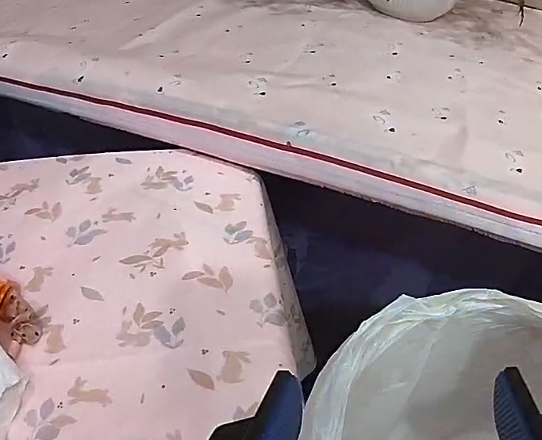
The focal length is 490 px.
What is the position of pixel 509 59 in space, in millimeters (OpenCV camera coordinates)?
(324, -234, 604)

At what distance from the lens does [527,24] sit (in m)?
0.743

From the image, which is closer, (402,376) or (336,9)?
(402,376)

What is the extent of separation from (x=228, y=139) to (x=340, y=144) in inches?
3.81

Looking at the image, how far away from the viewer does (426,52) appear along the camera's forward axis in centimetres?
57.8

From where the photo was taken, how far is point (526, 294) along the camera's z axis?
0.577 metres

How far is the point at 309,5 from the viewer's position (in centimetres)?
68.3

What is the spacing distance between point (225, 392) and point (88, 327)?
103 millimetres

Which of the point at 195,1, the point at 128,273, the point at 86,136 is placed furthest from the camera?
the point at 195,1

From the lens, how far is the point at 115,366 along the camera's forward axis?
27.6cm

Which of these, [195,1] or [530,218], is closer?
[530,218]

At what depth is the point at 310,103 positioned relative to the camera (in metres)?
0.444

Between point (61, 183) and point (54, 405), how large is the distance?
0.210 meters

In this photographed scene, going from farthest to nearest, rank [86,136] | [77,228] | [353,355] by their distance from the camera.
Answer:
1. [86,136]
2. [77,228]
3. [353,355]

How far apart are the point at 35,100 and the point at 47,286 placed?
0.258 meters

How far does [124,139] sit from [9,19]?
0.398m

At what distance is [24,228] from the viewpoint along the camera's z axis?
14.23 inches

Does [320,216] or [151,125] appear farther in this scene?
[320,216]

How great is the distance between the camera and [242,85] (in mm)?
457

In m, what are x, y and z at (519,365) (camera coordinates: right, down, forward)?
(0.181, 0.109, 0.317)

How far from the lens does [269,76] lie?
48.2 centimetres

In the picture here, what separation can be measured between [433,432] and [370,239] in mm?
284

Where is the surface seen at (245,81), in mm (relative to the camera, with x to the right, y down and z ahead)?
(-29, -134, 464)
